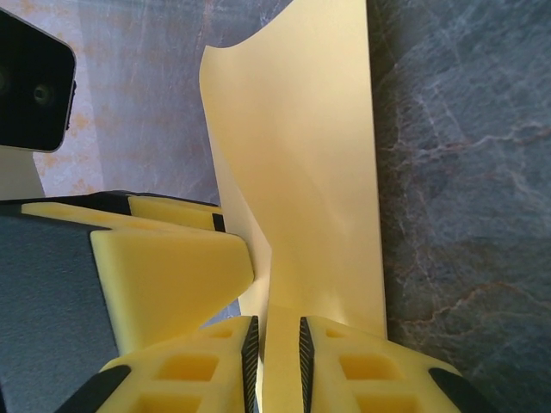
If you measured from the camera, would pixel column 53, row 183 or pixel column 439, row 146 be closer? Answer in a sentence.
Of pixel column 53, row 183 and pixel column 439, row 146, the one in front from the camera's view is pixel column 439, row 146.
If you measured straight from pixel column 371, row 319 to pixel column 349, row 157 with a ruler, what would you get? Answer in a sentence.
The estimated distance from pixel column 349, row 157 to pixel column 371, row 319 is 4 centimeters.
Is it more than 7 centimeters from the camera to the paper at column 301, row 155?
yes
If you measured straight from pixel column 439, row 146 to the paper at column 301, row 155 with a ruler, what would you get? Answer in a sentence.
distance from pixel column 439, row 146 to the paper at column 301, row 155 is roughly 4 centimeters
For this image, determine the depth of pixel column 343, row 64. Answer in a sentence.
Pixel column 343, row 64 has a depth from the camera of 9 centimeters.
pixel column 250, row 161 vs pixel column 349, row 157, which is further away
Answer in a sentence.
Between pixel column 250, row 161 and pixel column 349, row 157, the more distant from the lens is pixel column 250, row 161.
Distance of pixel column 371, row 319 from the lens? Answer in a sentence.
From the viewpoint of this photo, pixel column 371, row 319 is 9 centimeters away.
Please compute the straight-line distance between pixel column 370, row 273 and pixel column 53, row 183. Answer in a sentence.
The 3D distance between pixel column 370, row 273 and pixel column 53, row 183 comes to 71 centimeters.
